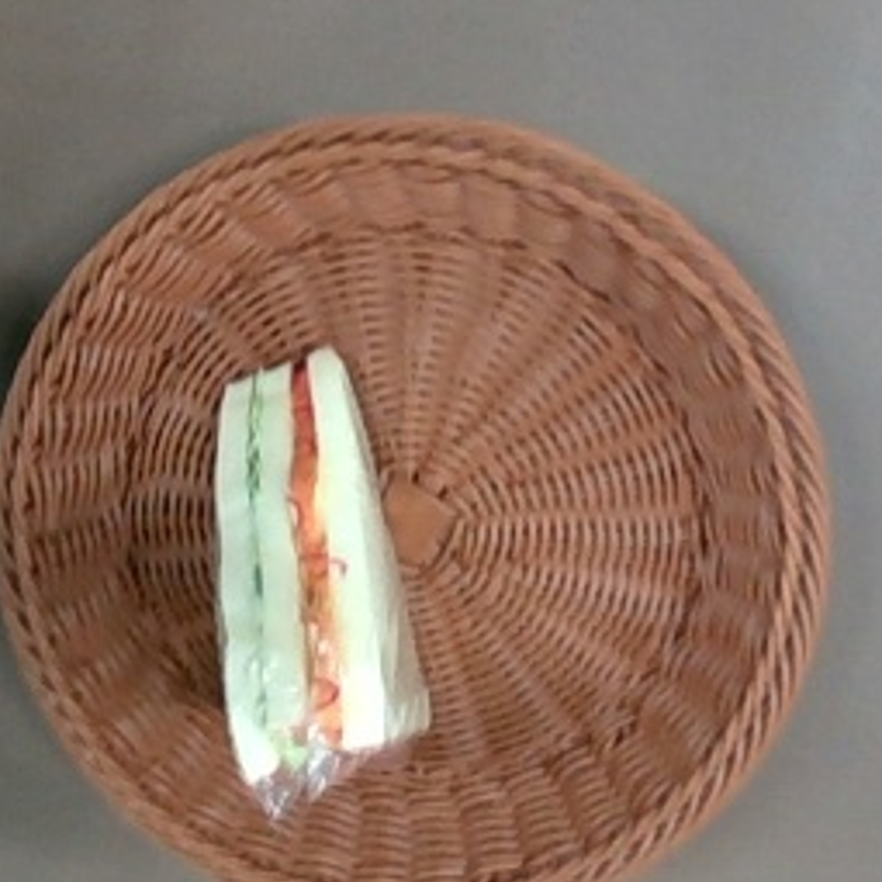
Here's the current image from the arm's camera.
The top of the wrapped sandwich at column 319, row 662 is 12.8 centimetres above the tabletop.
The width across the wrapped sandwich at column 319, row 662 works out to 5.8 centimetres.
